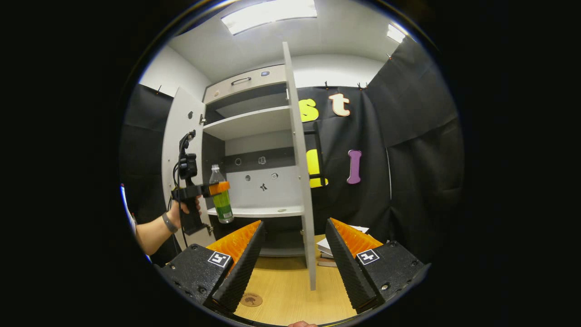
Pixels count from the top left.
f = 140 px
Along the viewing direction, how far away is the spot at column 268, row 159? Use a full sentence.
The range from the camera to the spot at column 268, row 159 is 81.5 cm.
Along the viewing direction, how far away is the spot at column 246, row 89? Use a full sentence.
The range from the camera to the spot at column 246, row 89 is 53.3 cm.
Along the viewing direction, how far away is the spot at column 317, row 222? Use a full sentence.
The range from the camera to the spot at column 317, row 222 is 99.9 cm.
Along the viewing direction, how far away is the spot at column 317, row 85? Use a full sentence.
The range from the camera to the spot at column 317, row 85 is 101.2 cm.
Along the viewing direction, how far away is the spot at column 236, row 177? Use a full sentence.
The range from the camera to the spot at column 236, row 177 is 84.1 cm.
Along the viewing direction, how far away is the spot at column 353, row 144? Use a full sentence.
The range from the camera to the spot at column 353, row 144 is 97.4 cm.
